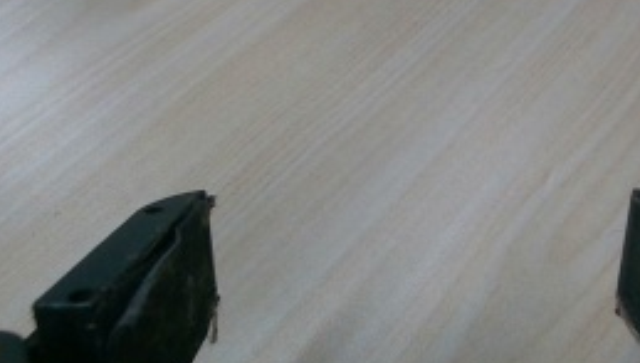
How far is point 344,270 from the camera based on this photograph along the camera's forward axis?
0.140m

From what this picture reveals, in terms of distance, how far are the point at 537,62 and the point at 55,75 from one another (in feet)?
0.547

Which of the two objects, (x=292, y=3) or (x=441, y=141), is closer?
(x=441, y=141)

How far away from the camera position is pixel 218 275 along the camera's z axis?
146 mm

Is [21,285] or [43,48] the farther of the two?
[43,48]

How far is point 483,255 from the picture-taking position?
0.445ft

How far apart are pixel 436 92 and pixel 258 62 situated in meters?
0.062

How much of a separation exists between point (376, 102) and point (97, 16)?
119 millimetres

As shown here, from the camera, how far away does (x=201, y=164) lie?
16.7 centimetres

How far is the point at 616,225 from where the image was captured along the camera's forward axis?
0.133 metres

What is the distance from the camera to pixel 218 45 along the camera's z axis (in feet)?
0.640

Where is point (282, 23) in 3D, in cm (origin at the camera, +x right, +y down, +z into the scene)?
(-1.3, -5.7, 19.6)

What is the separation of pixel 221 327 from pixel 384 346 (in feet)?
0.136

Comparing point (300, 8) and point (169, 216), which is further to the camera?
point (300, 8)

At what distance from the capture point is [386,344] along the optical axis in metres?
0.128

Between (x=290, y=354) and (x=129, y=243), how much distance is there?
6.6 centimetres

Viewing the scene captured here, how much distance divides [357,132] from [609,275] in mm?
81

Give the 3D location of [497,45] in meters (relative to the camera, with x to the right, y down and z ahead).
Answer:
(0.059, -0.045, 0.173)

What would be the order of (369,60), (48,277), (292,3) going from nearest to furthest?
(48,277), (369,60), (292,3)

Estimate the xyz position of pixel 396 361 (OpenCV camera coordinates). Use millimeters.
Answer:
(18, 43, 125)

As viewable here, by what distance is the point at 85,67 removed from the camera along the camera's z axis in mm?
200

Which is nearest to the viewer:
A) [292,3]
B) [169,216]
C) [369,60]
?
[169,216]

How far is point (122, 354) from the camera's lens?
0.219 ft
